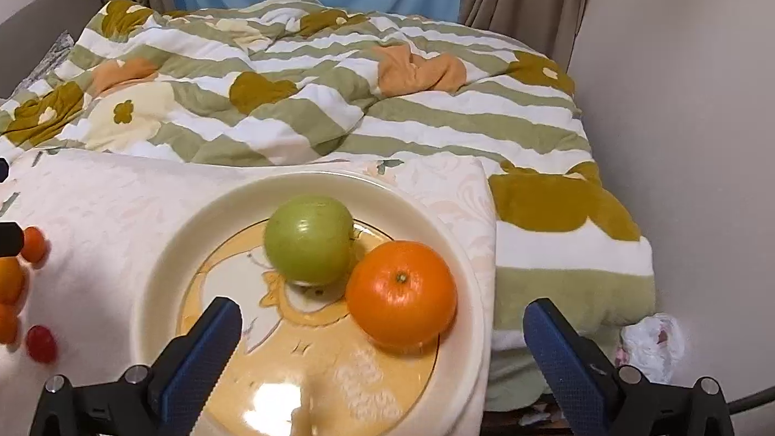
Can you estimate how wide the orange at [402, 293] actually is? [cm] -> 5 cm
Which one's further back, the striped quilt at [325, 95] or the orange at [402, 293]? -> I'd go with the striped quilt.
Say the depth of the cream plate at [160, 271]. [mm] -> It's 177 mm away.
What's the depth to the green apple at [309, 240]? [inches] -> Roughly 7 in.
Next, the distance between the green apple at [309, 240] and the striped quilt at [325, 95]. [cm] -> The distance is about 47 cm.
